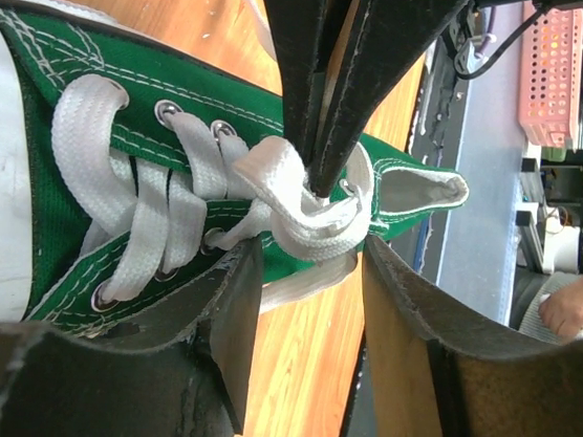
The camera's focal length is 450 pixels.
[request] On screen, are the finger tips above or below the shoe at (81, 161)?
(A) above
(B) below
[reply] B
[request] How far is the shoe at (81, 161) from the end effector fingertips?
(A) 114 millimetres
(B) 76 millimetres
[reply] B
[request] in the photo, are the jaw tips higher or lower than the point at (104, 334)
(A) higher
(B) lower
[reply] A
